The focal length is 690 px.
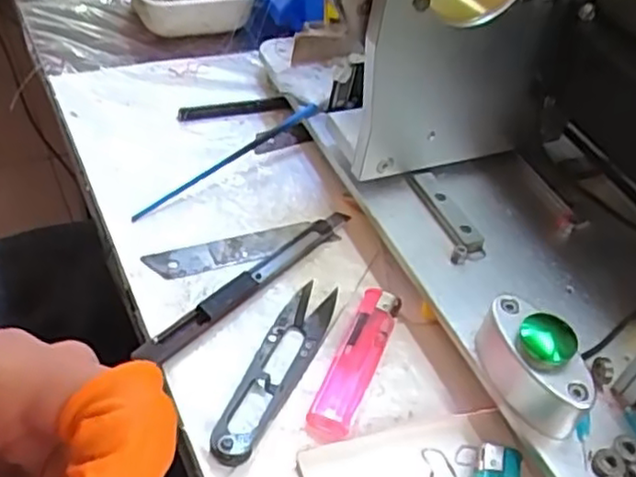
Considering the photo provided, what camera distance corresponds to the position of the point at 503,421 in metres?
0.29

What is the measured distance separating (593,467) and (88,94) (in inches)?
13.62

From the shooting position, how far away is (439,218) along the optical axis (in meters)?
0.35

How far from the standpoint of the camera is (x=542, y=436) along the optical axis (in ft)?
0.92

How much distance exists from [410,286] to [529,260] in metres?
0.06

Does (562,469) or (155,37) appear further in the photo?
(155,37)

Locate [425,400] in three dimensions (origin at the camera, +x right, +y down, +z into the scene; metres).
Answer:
(0.048, 0.072, 0.305)

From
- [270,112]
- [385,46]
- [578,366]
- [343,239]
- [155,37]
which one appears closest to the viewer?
[578,366]

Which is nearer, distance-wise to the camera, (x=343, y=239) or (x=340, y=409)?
(x=340, y=409)

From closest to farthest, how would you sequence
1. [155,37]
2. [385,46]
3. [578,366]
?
[578,366] → [385,46] → [155,37]

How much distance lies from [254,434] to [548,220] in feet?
0.63

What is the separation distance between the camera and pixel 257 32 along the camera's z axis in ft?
1.64

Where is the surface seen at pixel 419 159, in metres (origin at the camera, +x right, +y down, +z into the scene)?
(0.053, -0.041, 0.361)

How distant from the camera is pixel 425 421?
29.7 cm

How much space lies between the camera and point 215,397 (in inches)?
11.45

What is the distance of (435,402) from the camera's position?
30.3 cm

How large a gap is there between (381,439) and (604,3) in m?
0.23

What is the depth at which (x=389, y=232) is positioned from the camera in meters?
0.35

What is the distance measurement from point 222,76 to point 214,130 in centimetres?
6.1

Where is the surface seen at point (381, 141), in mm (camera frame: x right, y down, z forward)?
(32, -48, 342)

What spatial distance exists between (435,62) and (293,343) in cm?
14.2

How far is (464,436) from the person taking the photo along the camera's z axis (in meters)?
0.29

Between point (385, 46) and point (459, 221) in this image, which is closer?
point (385, 46)
